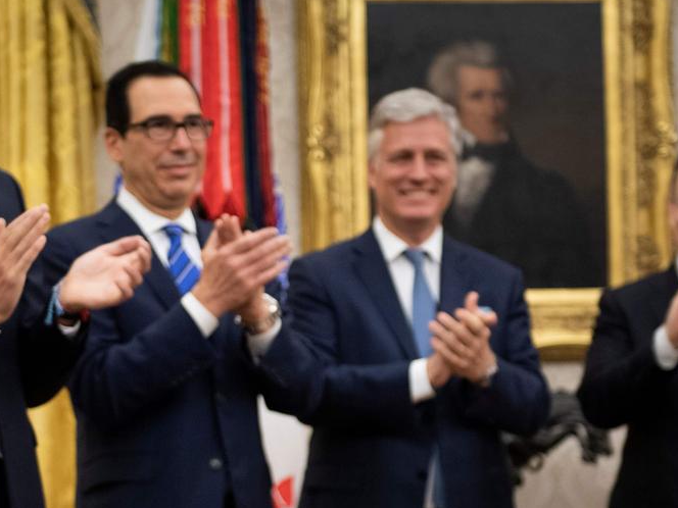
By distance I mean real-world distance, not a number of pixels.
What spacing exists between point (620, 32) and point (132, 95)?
115 inches

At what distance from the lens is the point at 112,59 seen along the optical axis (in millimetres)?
5657

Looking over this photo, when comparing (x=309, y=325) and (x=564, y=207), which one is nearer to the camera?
(x=309, y=325)

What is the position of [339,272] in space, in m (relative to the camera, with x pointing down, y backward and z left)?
(0.05, -3.70, 0.00)

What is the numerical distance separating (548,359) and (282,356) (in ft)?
8.71

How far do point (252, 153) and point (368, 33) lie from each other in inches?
40.7

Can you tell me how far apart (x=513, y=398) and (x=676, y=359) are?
58 cm

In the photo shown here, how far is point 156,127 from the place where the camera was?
138 inches

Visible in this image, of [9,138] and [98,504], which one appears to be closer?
[98,504]

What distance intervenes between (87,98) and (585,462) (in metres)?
2.28

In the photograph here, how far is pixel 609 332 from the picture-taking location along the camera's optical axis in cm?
412

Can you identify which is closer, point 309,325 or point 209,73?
point 309,325

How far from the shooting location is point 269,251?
322cm

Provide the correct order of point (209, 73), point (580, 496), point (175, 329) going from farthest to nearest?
point (580, 496)
point (209, 73)
point (175, 329)

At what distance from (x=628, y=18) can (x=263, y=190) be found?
1.81 metres

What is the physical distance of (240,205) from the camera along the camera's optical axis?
4.92m

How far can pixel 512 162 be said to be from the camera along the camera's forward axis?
5.90m

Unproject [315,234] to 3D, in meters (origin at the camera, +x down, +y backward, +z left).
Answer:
(-0.08, -5.68, 0.09)

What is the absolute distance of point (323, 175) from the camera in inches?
224

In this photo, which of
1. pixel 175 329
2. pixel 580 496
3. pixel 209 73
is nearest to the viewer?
pixel 175 329

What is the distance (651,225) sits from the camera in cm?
592

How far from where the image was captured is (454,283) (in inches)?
147

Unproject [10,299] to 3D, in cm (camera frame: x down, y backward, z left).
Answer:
(9, -284, 64)
